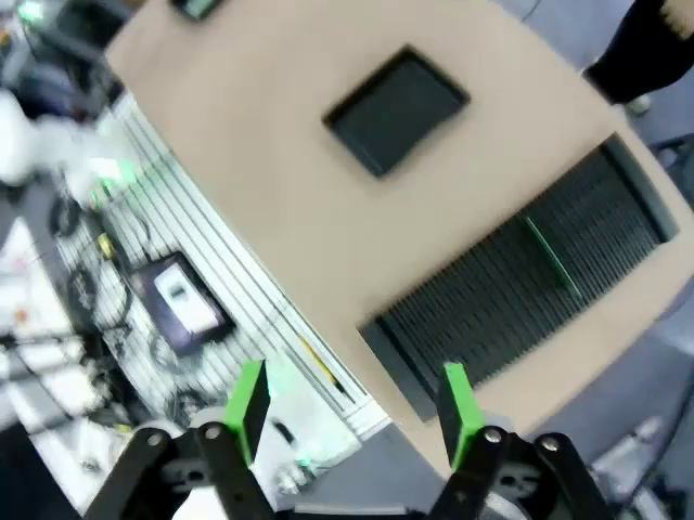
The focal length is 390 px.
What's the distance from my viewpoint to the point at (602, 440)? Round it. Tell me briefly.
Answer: The camera is separated from the point at (602, 440) by 51in.
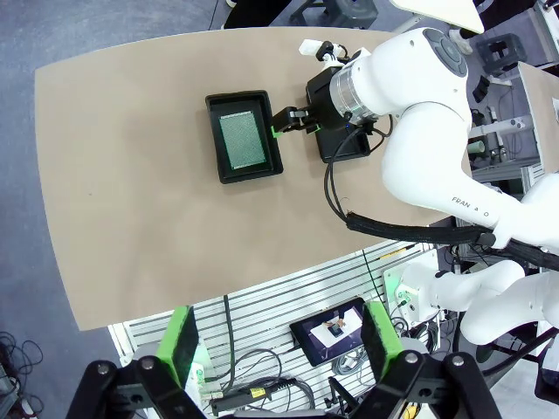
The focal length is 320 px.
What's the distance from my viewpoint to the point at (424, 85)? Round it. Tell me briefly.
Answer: The camera is separated from the point at (424, 85) by 12in.
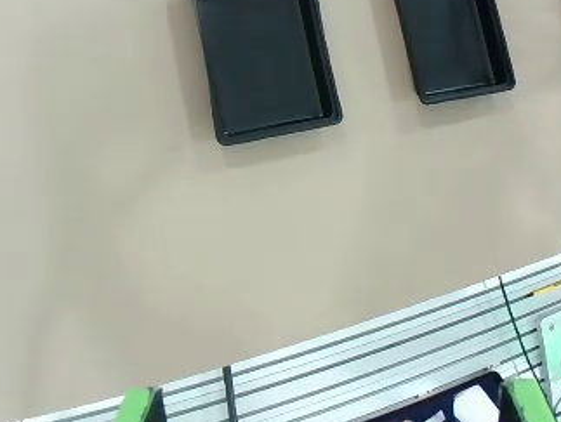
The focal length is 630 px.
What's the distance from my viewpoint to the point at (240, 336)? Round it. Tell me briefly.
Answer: The camera is separated from the point at (240, 336) by 26in.
